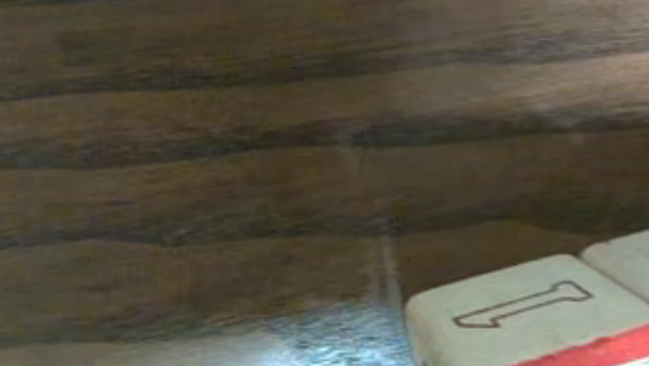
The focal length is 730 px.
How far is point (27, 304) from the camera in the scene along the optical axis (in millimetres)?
107

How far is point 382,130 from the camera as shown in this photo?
0.355ft

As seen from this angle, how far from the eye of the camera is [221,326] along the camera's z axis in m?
0.111

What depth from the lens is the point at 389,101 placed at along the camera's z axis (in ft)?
0.353

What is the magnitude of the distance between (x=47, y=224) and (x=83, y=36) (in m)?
0.027

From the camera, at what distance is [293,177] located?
0.355 ft

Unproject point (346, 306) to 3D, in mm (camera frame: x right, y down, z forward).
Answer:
(4, 19, 113)

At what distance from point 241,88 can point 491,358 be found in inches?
1.99

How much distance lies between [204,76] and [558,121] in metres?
0.054

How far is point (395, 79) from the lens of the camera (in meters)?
0.107

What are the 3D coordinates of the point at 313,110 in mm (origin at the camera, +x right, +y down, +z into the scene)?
(-1, -11, 107)

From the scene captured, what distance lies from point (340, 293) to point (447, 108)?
1.29 inches

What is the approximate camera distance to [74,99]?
0.337 ft

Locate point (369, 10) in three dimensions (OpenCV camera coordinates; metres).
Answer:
(0.007, -0.025, 0.105)

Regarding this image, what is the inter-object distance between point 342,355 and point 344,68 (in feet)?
0.146

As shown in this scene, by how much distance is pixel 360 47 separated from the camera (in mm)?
106

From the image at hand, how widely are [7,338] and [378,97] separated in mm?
64

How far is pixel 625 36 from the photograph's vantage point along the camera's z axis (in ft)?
0.361
